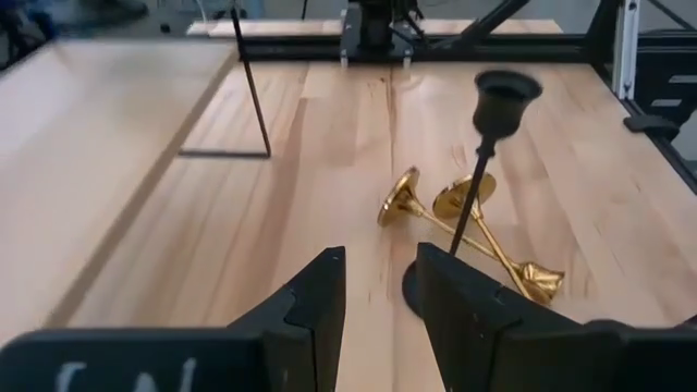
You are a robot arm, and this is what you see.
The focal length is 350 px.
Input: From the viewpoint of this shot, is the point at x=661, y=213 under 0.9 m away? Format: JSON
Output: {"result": true}
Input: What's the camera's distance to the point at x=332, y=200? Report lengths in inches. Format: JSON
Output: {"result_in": 15.4}
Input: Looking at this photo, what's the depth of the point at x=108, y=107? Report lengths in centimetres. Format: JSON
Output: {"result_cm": 27.1}
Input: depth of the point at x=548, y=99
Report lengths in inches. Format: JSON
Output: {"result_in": 20.3}
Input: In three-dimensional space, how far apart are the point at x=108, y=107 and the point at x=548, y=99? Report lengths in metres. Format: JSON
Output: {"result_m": 0.543}
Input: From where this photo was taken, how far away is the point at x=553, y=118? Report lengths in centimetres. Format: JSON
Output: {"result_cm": 48.4}
